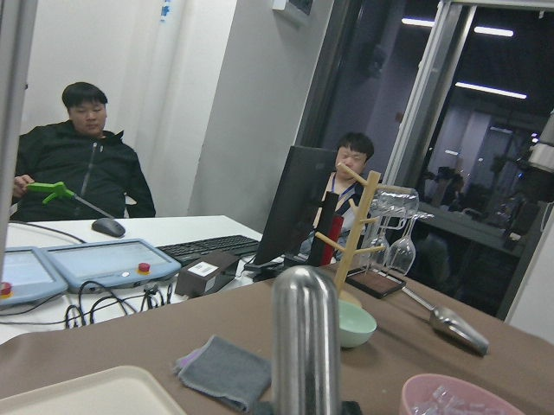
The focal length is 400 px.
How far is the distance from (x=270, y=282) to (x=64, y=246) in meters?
0.545

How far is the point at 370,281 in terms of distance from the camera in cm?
119.4

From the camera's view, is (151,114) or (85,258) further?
(151,114)

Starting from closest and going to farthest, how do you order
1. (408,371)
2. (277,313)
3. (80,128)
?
1. (277,313)
2. (408,371)
3. (80,128)

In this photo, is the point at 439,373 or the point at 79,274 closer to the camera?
the point at 439,373

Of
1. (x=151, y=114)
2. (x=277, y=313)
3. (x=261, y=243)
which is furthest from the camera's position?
(x=151, y=114)

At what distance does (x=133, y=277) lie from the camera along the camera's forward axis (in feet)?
3.259

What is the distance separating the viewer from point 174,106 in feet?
8.158

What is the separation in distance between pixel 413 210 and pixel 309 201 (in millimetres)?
352

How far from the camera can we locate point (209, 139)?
2.416 metres

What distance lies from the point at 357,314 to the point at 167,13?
7.246 ft

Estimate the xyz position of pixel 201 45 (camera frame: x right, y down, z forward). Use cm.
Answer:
(-44.4, -96.0, 234.8)

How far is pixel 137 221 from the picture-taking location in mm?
1475

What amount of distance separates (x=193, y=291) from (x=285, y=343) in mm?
927

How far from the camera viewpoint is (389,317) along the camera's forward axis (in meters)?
1.000

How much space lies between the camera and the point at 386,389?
0.693 m

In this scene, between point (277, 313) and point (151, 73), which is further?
point (151, 73)

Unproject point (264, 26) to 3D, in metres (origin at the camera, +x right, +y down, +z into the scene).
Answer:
(-0.079, -1.116, 2.445)

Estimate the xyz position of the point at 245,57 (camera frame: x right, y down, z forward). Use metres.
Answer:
(-0.192, -0.914, 2.412)

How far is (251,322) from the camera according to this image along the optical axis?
792mm

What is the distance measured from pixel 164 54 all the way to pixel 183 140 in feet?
1.729

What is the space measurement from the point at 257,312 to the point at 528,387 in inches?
23.19

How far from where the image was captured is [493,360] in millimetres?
920
